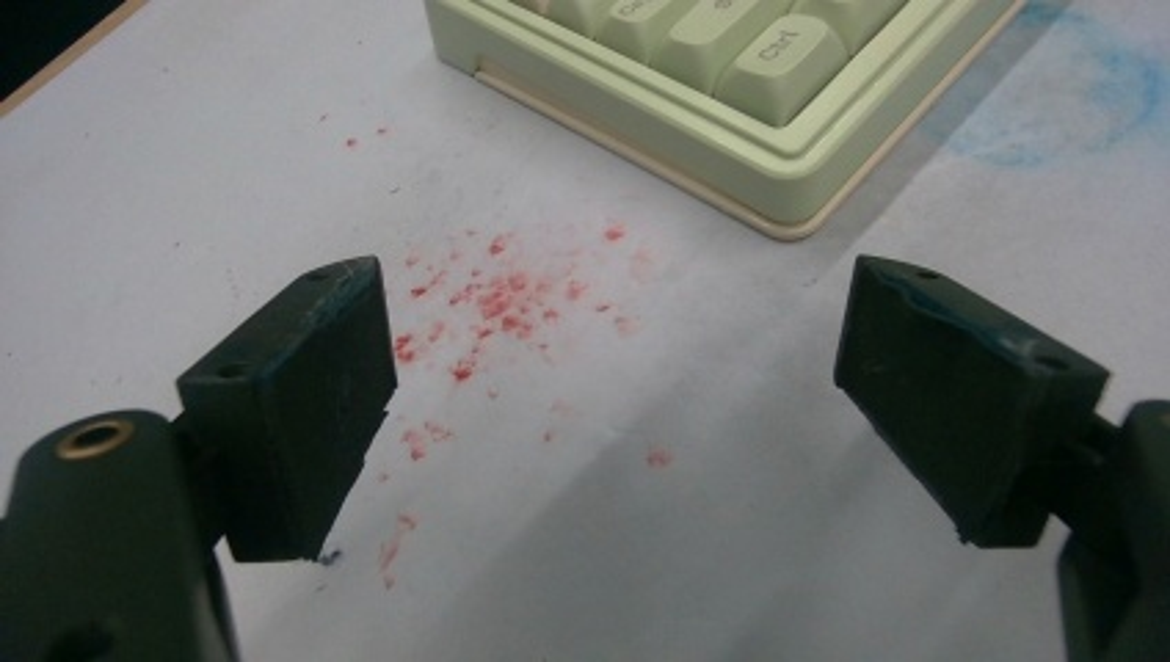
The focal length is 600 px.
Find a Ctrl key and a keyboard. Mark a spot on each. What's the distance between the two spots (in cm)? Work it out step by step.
Ctrl key: at (793, 59), depth ≈ 11.8 cm
Keyboard: at (757, 97), depth ≈ 12.1 cm
Difference across the image ≈ 0.9 cm
Depth difference = 12.1 - 11.8 = 0.3 cm
Total distance = sqrt(difference across the image^2 + depth difference^2) = sqrt(0.9^2 + 0.3^2) = 0.9 cm
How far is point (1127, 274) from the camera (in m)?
0.108
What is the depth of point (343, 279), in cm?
9.2
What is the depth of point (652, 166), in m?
0.151
